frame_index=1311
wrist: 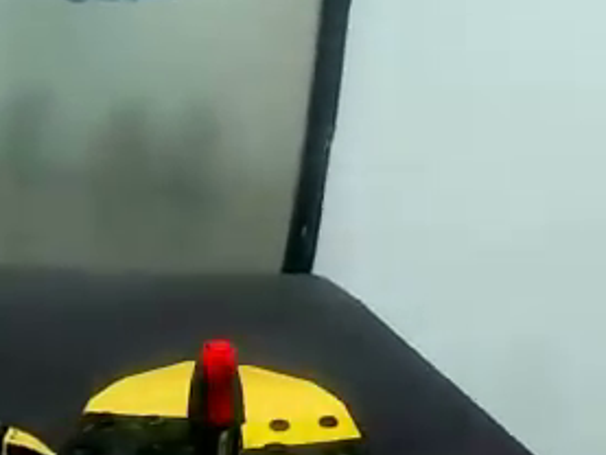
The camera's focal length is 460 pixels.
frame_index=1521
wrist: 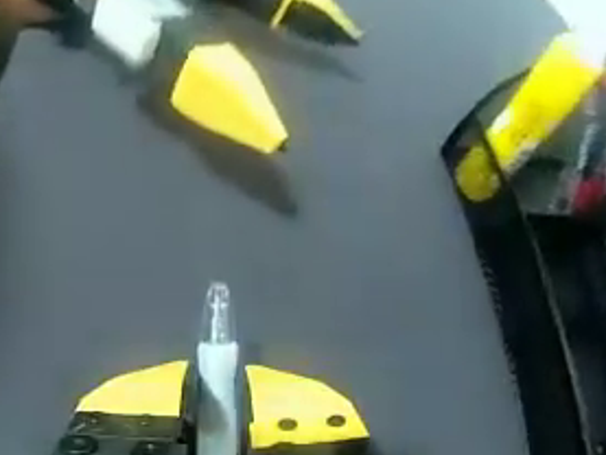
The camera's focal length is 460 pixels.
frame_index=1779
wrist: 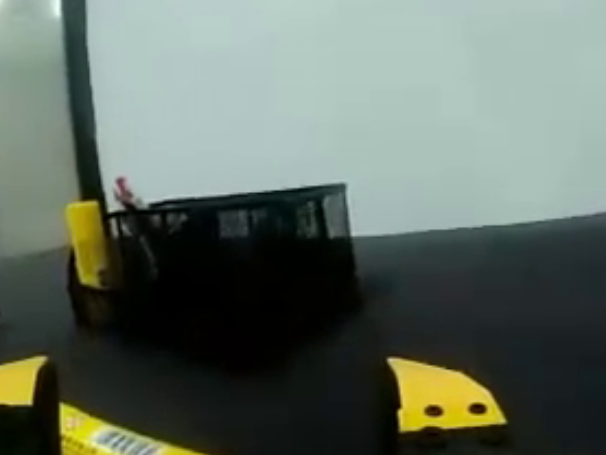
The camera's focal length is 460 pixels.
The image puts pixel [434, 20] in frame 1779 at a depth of 56.6 cm.
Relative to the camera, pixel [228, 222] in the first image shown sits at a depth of 93.6 cm.
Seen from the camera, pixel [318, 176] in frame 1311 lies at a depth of 95.0 cm.
